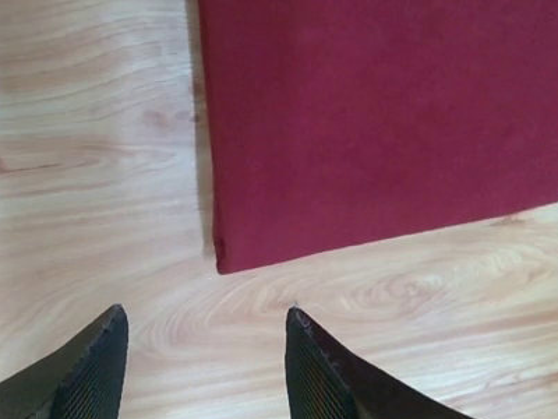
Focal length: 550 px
What is the projected distance from the fingertips to the red cloth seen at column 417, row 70 along the approach direction? 4.9 in.
Figure out whether the red cloth lies left or right of the hand. Right.
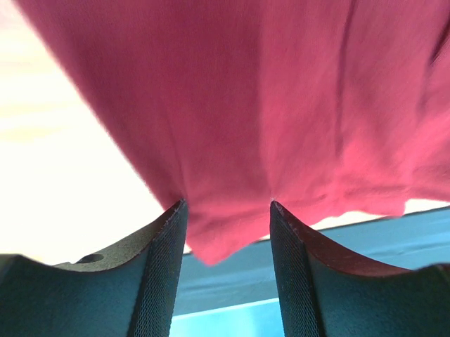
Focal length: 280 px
What is the projected distance from the fingertips to the red cloth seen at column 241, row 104 along the approach direction? 0.5 in.
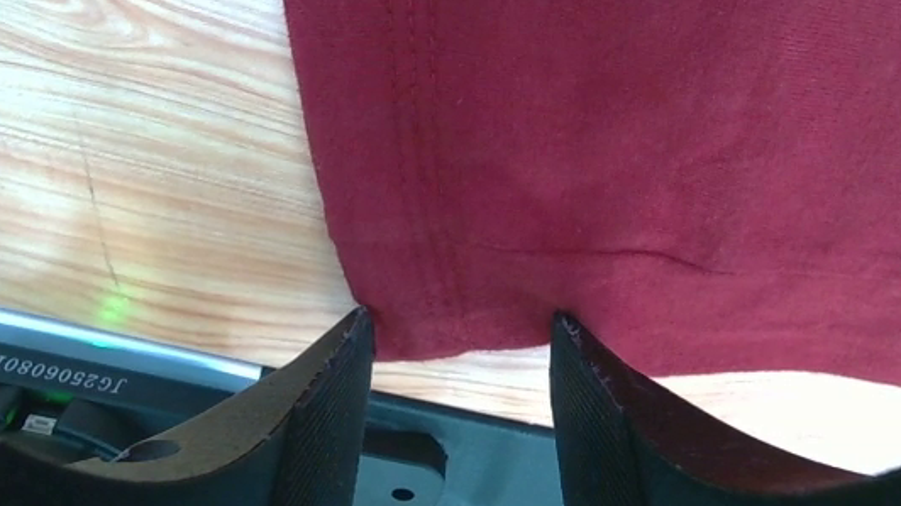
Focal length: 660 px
What is the projected distance from the fingertips to the plain dark red cloth t-shirt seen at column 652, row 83 along the approach direction? 0.5 in.
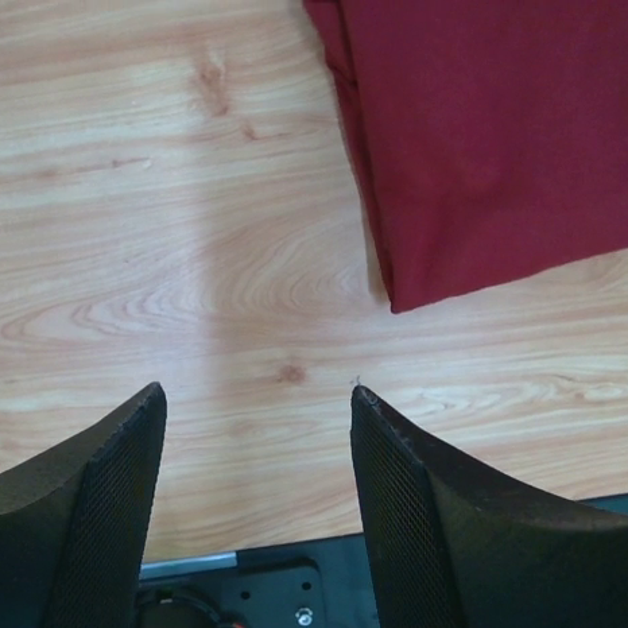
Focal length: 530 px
What is the projected distance from the fingertips to the red cloth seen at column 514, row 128 along the approach direction? 7.7 in.
